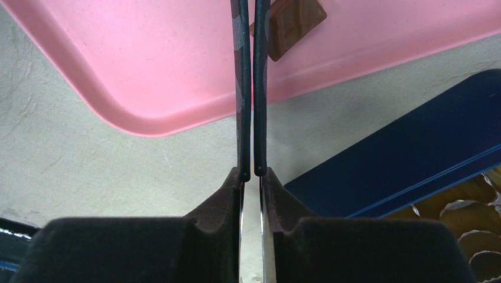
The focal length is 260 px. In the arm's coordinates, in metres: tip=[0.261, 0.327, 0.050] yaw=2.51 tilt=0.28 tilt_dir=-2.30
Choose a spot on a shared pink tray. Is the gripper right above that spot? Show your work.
Shared pink tray: at (140, 52)
Where the gripper would land: (251, 136)
Error right in the image ≈ -0.061 m
Error up in the image ≈ 0.060 m
Image right, in the arm's axes = (cos(yaw), sin(yaw)) = (cos(2.51), sin(2.51)) = (-0.807, 0.590)
Image up, in the arm's axes = (-sin(yaw), cos(yaw)) = (-0.590, -0.807)
Move = error right · image right + error up · image up = -0.061 · (-0.807, 0.590) + 0.060 · (-0.590, -0.807) = (0.014, -0.084) m
New position = tip + move = (0.261, 0.327) + (0.014, -0.084) = (0.275, 0.243) m
Distance to move = √(0.014² + (-0.084)²) = 0.085 m
Lined up (within 0.02 m)? 0.085 ≥ 0.02, so no
